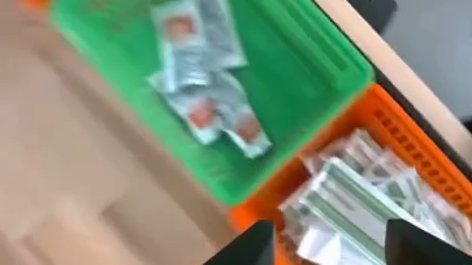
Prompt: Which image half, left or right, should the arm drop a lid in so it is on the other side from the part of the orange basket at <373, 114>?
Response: Left.

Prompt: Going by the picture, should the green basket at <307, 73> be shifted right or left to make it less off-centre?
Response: Left.

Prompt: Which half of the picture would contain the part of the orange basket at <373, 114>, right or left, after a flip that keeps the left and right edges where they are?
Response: Right.

